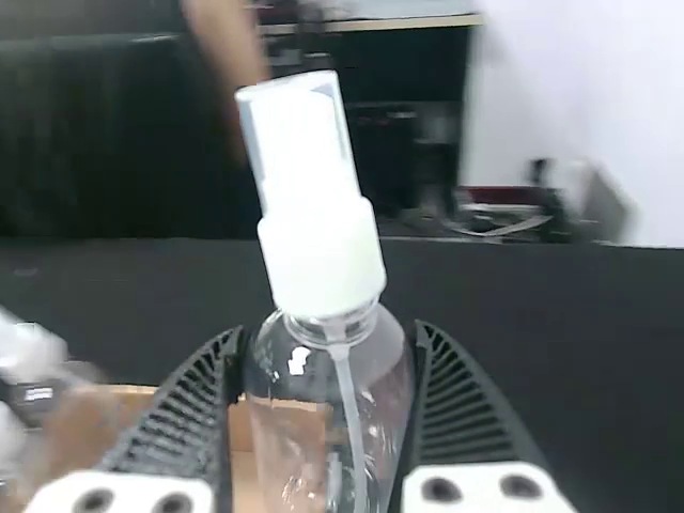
Input: How far away does pixel (550, 39) sit from the point where this was shot? Report lengths in inches. Tell me briefly.
Output: 52.3 inches from the camera.
Input: How far away does pixel (45, 472) sit from the point where this was shot? Report lengths in inches. Tell me briefly.
Output: 8.7 inches from the camera.
Input: How far away does pixel (127, 181) sit from the point where this was shot? Report lengths in inches. Tell me briefly.
Output: 18.5 inches from the camera.
Input: How far away does pixel (305, 269) sit from the point where this was shot? Report lengths in inches. Tell me briefly.
Output: 3.8 inches from the camera.
Input: How far away does pixel (195, 134) sit from the point where this was shot? Report lengths in inches. Tell me briefly.
Output: 18.0 inches from the camera.
Input: How far away does pixel (602, 59) sit from the point where this was shot? Report lengths in inches. Tell me briefly.
Output: 43.4 inches from the camera.
Input: How far off is pixel (586, 121) from whoever took this picture? Report lengths in inches. Tell me briefly.
Output: Maybe 47.8 inches.
